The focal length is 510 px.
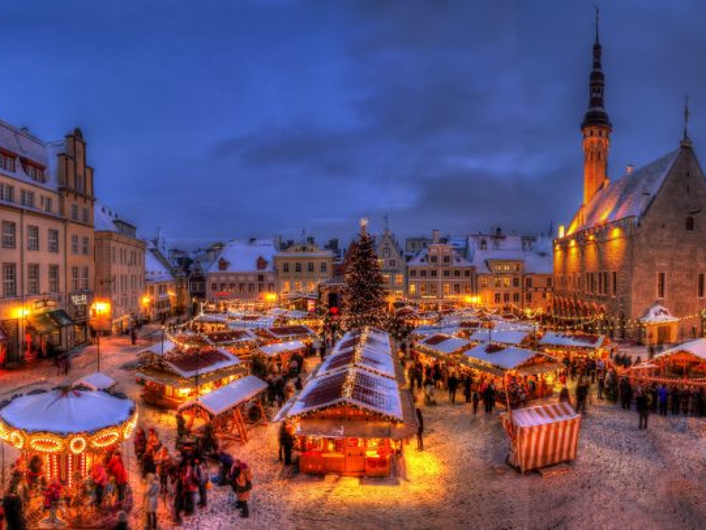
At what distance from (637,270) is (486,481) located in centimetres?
3501

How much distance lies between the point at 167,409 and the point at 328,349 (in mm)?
17910

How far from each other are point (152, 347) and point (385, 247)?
4367 cm

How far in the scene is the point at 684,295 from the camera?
42.5 meters

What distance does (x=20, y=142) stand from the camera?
32.8 meters

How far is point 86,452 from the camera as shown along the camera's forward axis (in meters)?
11.4

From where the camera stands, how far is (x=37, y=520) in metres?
10.6

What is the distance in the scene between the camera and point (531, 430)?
44.4 ft

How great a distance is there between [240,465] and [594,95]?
65239mm

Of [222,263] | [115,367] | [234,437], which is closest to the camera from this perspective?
[234,437]

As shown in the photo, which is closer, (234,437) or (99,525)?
(99,525)

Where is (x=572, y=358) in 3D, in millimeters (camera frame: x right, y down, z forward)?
(12311, 5255, 28754)

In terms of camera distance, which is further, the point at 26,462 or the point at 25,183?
the point at 25,183

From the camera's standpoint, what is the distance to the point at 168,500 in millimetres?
11937

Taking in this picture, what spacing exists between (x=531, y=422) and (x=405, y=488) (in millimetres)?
3870

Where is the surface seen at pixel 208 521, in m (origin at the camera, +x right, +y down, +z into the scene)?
(-3.17, 5.61, 10.95)

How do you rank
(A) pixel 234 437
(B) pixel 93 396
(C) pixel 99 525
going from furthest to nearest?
(A) pixel 234 437, (B) pixel 93 396, (C) pixel 99 525

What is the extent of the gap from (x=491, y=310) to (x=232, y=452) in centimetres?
4312

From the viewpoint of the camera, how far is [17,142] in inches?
1278

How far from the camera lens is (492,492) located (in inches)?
497

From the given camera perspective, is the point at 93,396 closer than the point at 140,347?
Yes

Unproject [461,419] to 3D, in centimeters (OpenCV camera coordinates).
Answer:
(404, 578, 1899)

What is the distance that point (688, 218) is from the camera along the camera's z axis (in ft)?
141
